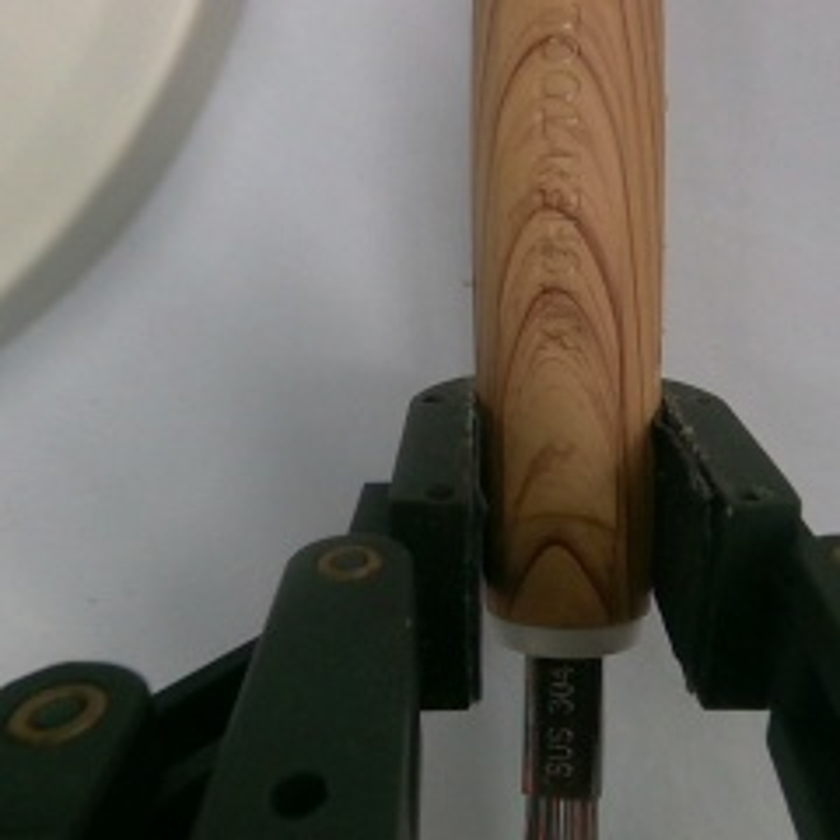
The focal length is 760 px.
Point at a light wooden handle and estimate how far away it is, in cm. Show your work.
Pixel: (568, 316)
Opposite edges: (474, 315), (659, 315)
Size in the image = 659 - 474 = 185 px
True size ≈ 2.1 cm
Depth = focal length · true size / size in the image = 760 · 2.1 / 185 = 8.6 cm
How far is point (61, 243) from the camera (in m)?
0.105
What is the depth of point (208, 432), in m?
0.117
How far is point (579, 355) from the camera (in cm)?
8.4
